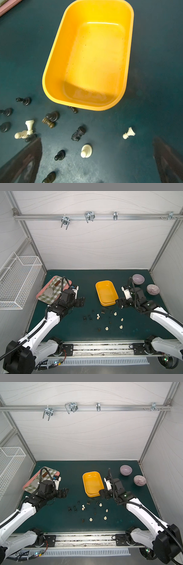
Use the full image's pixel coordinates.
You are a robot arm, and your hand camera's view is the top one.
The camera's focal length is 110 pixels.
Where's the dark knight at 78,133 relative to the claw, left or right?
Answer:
left
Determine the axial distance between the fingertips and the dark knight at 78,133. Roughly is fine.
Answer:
11 cm
